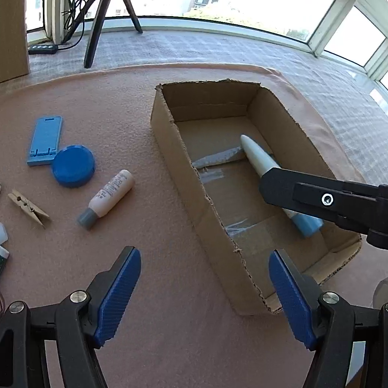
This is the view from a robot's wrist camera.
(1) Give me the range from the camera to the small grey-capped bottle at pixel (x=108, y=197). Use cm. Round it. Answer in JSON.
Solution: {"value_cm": 22}
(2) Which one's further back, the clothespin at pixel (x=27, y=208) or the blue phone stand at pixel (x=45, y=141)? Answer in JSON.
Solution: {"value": "blue phone stand"}
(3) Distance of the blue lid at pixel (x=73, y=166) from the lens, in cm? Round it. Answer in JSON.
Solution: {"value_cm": 24}
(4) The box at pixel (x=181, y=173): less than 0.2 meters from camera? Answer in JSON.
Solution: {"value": false}
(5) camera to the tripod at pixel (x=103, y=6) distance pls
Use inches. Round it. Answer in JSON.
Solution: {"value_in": 11}
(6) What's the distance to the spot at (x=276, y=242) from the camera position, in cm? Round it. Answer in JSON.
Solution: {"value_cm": 27}
